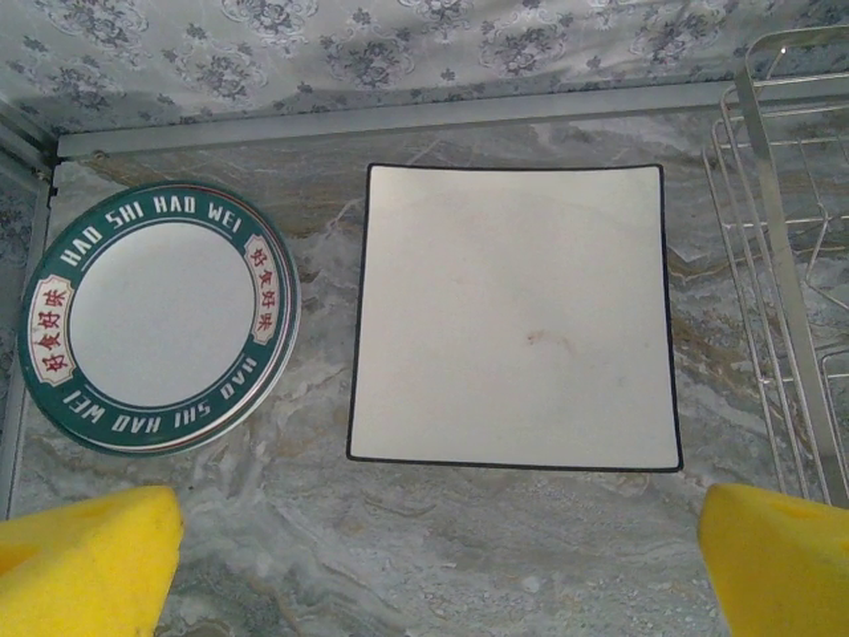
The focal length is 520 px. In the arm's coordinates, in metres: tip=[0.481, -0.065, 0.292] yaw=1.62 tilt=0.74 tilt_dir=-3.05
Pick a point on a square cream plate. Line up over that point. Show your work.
Square cream plate: pixel (514, 341)
Going straight down, the gripper lands at: (456, 487)
Gap right in the picture ~ 0.043 m
Gap up in the picture ~ 0.099 m
Picture right, in the arm's axes = (cos(yaw), sin(yaw)) = (cos(1.62), sin(1.62)) = (-0.049, 0.999)
Picture up, in the arm's axes = (-sin(yaw), cos(yaw)) = (-0.999, -0.049)
Move = gap right * picture right + gap up * picture up = 0.043 * (-0.049, 0.999) + 0.099 * (-0.999, -0.049) = (-0.101, 0.038) m
Target = tip + move = (0.481, -0.065) + (-0.101, 0.038) = (0.380, -0.027) m
Distance to move = sqrt((-0.101)**2 + 0.038**2) = 0.108 m
Lined up to begin with (within 0.02 m)? 0.108 >= 0.02, so no
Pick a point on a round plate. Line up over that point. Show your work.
Round plate: pixel (161, 315)
Going straight down, the gripper lands at: (456, 487)
Gap right in the picture ~ -0.204 m
Gap up in the picture ~ 0.115 m
Picture right, in the arm's axes = (cos(yaw), sin(yaw)) = (cos(1.62), sin(1.62)) = (-0.049, 0.999)
Picture up, in the arm's axes = (-sin(yaw), cos(yaw)) = (-0.999, -0.049)
Move = gap right * picture right + gap up * picture up = -0.204 * (-0.049, 0.999) + 0.115 * (-0.999, -0.049) = (-0.105, -0.209) m
Target = tip + move = (0.481, -0.065) + (-0.105, -0.209) = (0.376, -0.274) m
Distance to move = sqrt((-0.105)**2 + (-0.209)**2) = 0.234 m
Lined up to begin with (within 0.02 m)? 0.234 >= 0.02, so no
